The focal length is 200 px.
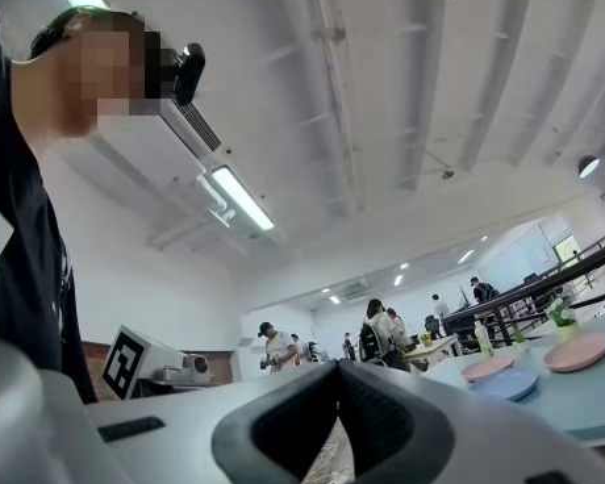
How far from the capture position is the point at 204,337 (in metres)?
2.724

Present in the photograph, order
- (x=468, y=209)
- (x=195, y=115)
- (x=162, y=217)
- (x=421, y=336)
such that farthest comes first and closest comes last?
(x=468, y=209) → (x=162, y=217) → (x=421, y=336) → (x=195, y=115)

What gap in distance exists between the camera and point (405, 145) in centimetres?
279.9

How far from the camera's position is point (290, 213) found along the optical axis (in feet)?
11.462

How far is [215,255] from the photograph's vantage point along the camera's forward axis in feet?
11.896

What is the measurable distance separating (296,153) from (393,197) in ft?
7.323

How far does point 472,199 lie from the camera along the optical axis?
315.7 cm

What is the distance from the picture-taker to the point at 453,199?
10.844 ft

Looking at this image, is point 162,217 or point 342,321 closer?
point 162,217

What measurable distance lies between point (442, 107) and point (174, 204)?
4062 mm

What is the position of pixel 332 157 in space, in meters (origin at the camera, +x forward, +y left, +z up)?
(2.686, -0.384, 1.196)

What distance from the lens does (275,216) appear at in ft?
11.345

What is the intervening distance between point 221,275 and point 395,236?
130.91 inches

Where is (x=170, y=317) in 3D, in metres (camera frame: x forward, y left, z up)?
(2.351, 1.778, -0.937)

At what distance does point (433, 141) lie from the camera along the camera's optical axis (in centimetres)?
274.6

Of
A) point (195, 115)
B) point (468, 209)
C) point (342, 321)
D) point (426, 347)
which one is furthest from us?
point (342, 321)

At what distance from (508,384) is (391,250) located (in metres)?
3.131

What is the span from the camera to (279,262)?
12.803ft

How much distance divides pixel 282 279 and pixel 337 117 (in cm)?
279.0

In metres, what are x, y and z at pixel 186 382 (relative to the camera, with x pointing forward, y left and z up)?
(0.153, 0.116, -0.126)

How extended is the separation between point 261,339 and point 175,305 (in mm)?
2053

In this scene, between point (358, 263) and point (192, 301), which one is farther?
point (358, 263)

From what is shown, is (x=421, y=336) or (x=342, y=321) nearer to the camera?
(x=421, y=336)
